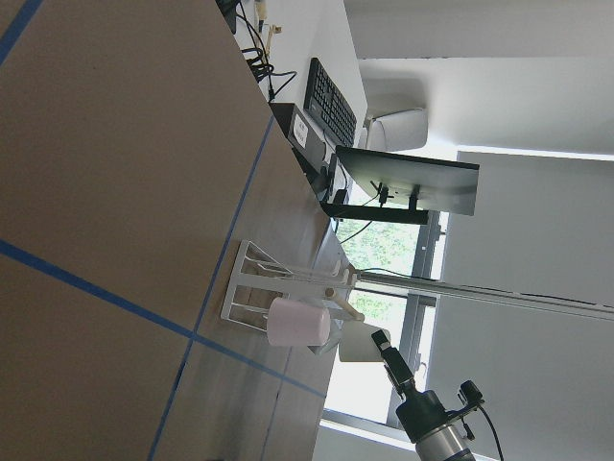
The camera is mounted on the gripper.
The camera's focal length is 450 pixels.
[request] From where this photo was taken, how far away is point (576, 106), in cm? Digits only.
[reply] 225.8
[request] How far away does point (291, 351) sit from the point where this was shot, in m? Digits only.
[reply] 1.010
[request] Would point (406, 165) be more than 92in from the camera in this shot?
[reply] no
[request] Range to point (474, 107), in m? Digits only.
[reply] 2.432
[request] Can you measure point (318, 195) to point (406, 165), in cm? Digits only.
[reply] 31.9
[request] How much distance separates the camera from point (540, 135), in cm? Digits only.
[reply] 253.4
